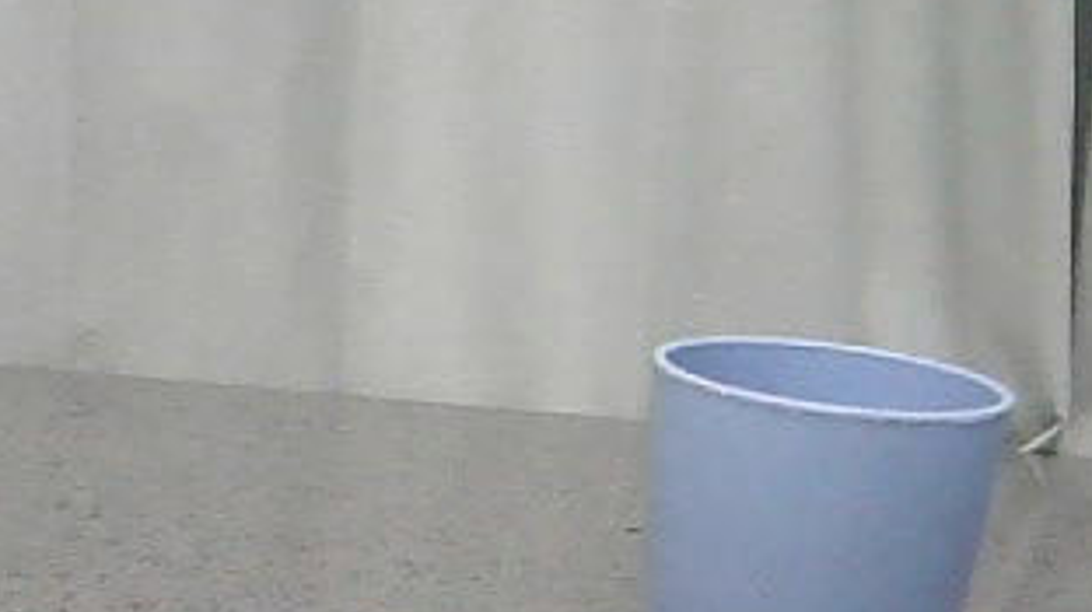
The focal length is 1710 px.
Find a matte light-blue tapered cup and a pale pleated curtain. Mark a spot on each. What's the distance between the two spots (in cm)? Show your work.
Matte light-blue tapered cup: pixel (813, 589), depth ≈ 35.5 cm
Pale pleated curtain: pixel (281, 71), depth ≈ 74.6 cm
Gap in the image plane ≈ 26.7 cm
Depth gap = 74.6 - 35.5 = 39.1 cm
Distance = √(gap in the image plane² + depth gap²) = √(26.7² + 39.1²) = 47.3 cm
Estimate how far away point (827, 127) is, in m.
0.766
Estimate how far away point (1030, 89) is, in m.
0.754
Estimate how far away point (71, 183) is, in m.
0.756
